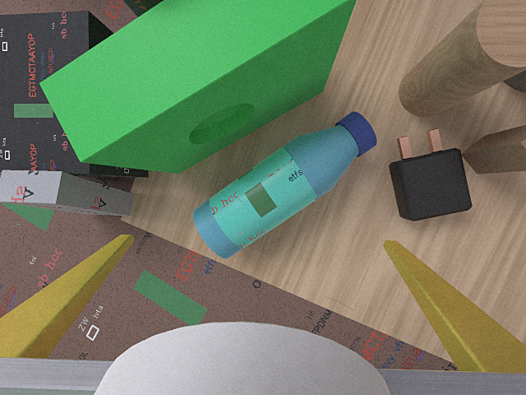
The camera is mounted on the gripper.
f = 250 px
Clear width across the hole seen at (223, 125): 4.8 cm
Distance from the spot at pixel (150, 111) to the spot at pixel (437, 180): 18.9 cm
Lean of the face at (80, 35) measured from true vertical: 90°
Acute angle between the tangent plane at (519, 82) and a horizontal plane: 78°
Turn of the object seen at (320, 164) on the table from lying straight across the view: 35°
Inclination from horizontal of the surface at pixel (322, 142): 31°
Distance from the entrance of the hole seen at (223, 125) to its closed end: 1.2 cm
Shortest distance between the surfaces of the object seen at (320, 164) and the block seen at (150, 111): 2.6 cm
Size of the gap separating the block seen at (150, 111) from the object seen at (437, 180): 6.9 cm
